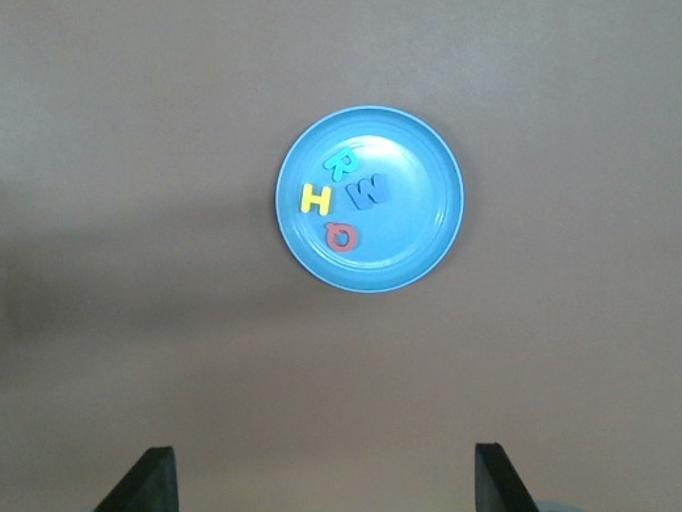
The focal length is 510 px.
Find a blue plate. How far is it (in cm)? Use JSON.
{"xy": [430, 233], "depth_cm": 55.4}
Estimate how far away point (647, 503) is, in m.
0.666
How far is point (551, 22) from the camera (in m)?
0.511
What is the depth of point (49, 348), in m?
0.598
